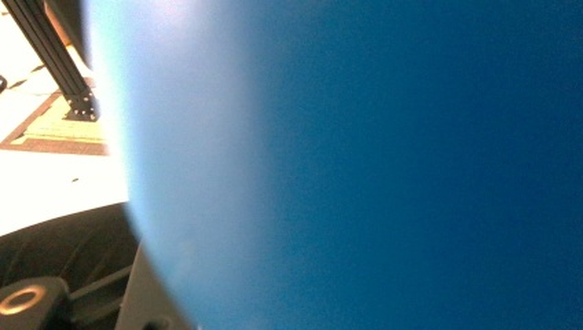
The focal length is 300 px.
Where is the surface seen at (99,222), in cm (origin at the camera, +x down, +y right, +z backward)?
(7.5, -24.9, -38.7)

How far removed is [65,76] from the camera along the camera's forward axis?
1450 mm

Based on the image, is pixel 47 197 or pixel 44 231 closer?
pixel 44 231

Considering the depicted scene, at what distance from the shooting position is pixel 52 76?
1.45m

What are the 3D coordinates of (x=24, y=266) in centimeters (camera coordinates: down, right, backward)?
(11.1, -29.1, -32.3)

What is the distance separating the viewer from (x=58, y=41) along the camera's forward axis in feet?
4.52

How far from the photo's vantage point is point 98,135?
1.48 meters

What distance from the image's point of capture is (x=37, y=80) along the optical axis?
177.1 cm

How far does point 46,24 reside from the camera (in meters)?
1.32

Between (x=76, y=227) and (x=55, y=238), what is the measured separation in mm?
24

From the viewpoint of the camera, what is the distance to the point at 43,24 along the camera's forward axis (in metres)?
1.31

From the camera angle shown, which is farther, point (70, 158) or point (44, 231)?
point (70, 158)

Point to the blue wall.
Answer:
(385, 165)

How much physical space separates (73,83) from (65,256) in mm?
1504

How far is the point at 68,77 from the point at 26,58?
2.376ft

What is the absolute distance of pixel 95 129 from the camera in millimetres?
1504

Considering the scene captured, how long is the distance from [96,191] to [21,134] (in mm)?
657
